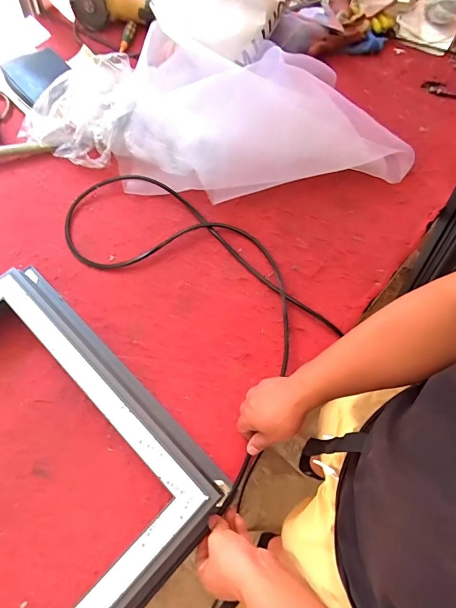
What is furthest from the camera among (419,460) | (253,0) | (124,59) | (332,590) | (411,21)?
(411,21)

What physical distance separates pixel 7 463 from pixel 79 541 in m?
0.170

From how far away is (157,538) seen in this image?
497 millimetres

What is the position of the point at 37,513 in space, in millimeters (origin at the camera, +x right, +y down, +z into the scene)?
(-296, 324, 559)

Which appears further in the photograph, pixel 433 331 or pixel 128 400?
pixel 128 400

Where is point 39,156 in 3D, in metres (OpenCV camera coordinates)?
(-0.451, -0.351, 0.861)

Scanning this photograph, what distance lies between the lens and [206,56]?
77.5 centimetres

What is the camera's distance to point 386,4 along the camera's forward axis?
1.144 m

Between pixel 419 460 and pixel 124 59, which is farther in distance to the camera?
pixel 124 59

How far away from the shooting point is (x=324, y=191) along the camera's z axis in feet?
2.692

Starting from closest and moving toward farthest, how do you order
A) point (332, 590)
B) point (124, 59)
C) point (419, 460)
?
point (419, 460) < point (332, 590) < point (124, 59)

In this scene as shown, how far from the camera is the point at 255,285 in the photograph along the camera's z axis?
727mm

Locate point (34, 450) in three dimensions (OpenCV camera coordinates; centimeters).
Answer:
(-31.8, 24.1, 59.5)

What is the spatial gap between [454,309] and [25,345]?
0.674m

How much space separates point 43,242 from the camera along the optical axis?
2.490 feet

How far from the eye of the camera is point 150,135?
845mm

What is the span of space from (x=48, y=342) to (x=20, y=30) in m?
1.044

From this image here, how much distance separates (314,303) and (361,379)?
0.286m

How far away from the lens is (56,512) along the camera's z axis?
0.561 metres

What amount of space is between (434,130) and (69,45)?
1.051 metres

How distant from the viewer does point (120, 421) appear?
1.826 ft

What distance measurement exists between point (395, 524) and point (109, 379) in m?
0.446

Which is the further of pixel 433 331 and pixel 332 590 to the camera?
pixel 332 590
